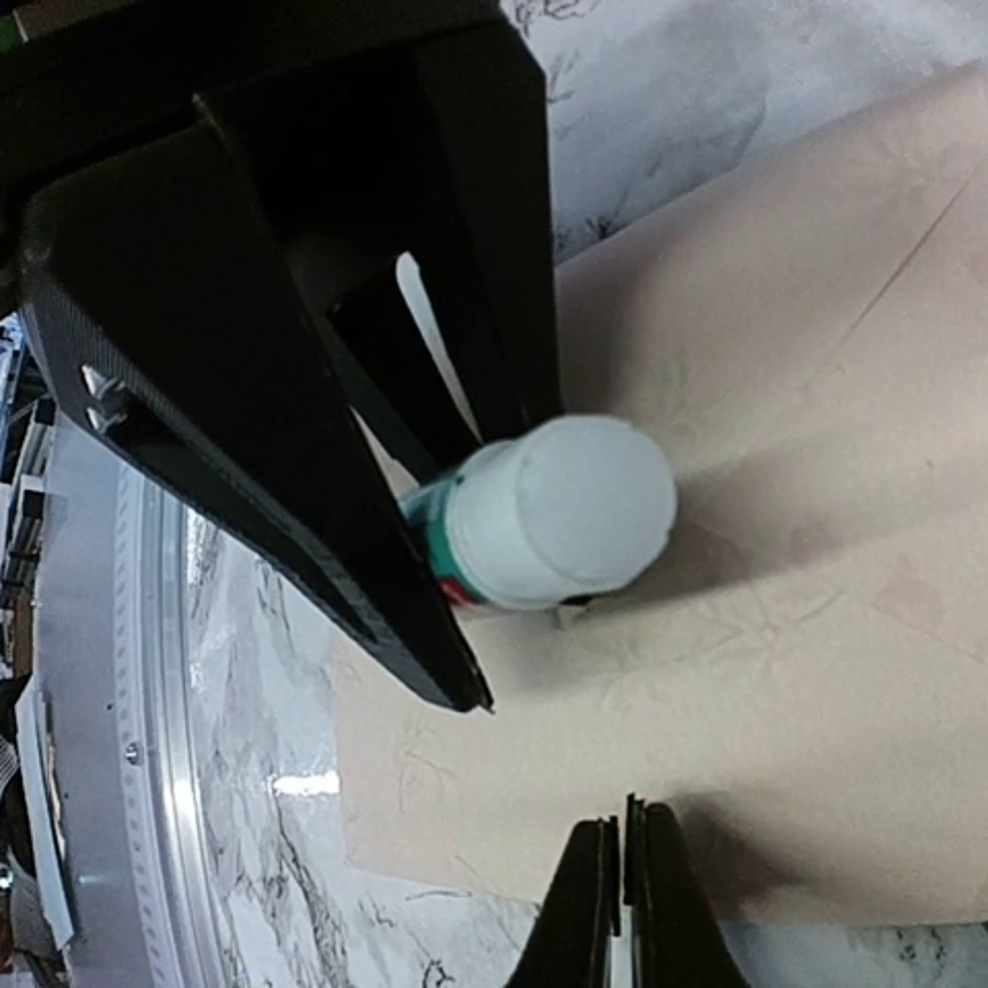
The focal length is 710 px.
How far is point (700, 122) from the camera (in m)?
0.114
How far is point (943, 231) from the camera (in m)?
0.084
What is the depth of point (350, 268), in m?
0.099
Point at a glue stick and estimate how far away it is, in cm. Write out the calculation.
Pixel: (562, 515)
Endpoints: (516, 440), (580, 598)
Apparent span = sqrt((580 - 516)^2 + (598 - 440)^2) = 170 px
Actual span ≈ 1.7 cm
Distance = focal length * actual span / apparent span = 710 * 1.7 / 170 = 7.1 cm
